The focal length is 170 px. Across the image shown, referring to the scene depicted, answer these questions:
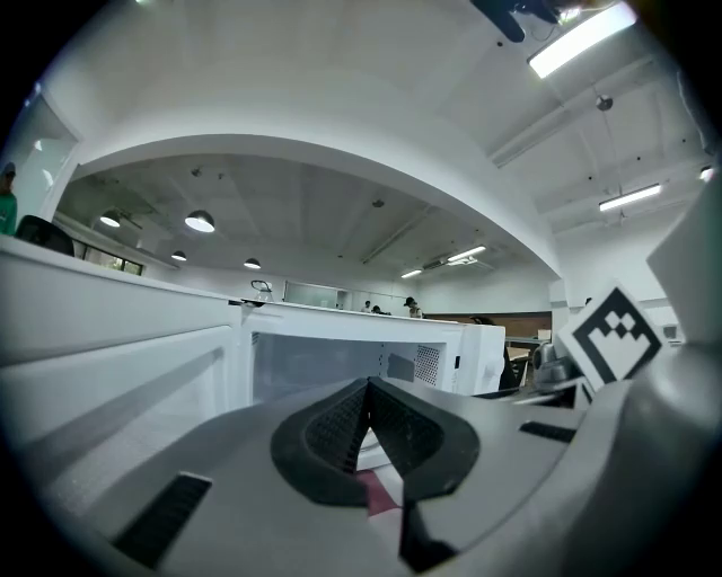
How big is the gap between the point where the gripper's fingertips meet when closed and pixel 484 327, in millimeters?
240

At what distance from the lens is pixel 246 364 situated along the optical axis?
5.97 inches

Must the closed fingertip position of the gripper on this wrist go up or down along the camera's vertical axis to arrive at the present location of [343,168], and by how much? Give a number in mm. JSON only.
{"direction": "up", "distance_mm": 1028}

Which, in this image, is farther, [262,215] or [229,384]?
[262,215]

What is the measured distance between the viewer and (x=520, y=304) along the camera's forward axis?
3471mm

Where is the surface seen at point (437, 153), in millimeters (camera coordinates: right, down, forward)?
(762, -1417, 1392)

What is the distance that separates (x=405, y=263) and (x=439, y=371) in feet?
20.16

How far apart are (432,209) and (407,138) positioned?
2.08 metres

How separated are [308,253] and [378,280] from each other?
105.93 inches

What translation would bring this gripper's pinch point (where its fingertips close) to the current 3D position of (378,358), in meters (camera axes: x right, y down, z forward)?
(0.036, 0.143, 0.360)

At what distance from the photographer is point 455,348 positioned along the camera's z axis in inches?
10.27

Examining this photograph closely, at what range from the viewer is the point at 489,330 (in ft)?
0.83

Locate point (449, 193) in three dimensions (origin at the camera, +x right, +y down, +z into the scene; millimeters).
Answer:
(780, -886, 1319)

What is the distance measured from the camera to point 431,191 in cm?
131.4

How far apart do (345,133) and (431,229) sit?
3.40m

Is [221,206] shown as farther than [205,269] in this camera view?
No

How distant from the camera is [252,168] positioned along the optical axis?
237.0 cm

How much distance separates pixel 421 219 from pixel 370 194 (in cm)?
127.5

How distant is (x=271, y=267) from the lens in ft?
17.07

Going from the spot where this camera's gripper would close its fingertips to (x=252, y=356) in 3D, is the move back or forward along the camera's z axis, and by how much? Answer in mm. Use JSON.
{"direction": "forward", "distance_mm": 54}

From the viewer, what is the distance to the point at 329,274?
228.77 inches

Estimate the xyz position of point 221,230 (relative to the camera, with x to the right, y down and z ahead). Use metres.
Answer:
(-4.588, -1.976, 4.431)

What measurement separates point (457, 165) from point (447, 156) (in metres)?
0.15

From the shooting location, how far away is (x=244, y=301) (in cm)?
15.3

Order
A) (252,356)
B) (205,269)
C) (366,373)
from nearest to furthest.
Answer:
1. (252,356)
2. (366,373)
3. (205,269)

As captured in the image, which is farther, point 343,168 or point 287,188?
point 287,188

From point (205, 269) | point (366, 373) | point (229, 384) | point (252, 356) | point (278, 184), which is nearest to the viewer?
point (229, 384)
